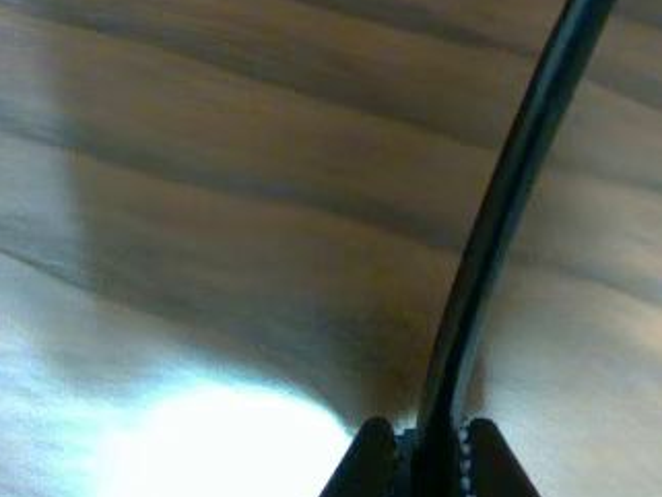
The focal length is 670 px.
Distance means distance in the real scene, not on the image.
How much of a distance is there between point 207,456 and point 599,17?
0.262 ft

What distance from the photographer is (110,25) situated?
0.252 feet

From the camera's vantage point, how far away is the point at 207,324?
0.092 m

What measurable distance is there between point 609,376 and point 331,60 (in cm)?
6.3

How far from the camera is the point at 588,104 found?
3.23 inches

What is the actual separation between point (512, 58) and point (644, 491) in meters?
0.078

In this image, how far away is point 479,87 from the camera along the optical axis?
0.081m

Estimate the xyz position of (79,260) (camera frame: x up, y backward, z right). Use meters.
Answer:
(-0.001, -0.088, -0.030)

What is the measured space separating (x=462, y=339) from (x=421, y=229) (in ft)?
0.053

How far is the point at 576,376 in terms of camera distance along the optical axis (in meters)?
0.099

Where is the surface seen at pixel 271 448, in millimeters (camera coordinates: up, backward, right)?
(-29, -101, -8)

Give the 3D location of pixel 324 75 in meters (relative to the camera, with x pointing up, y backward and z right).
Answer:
(0.021, -0.080, -0.001)

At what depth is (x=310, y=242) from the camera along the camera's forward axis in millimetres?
88

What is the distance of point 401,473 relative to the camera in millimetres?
88

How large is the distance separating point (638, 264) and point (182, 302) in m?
0.063

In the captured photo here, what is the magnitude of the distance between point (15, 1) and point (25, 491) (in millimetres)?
66

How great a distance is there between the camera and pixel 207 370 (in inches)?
3.74

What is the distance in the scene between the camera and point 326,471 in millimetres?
103
